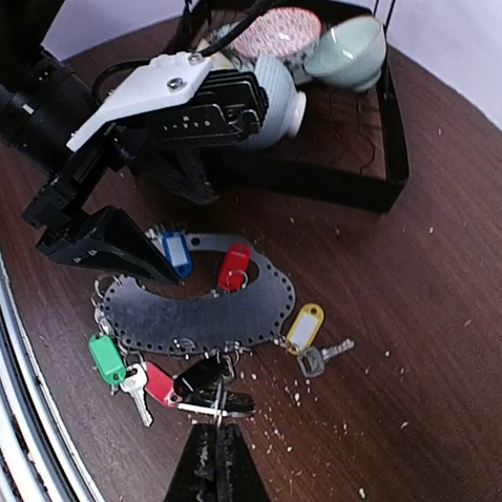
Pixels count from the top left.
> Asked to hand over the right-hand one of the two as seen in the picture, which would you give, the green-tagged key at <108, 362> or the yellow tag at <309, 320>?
the yellow tag
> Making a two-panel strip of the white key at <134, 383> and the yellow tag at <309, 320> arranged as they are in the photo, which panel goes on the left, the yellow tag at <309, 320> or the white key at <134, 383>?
the white key
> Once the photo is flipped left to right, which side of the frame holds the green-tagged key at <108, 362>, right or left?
right
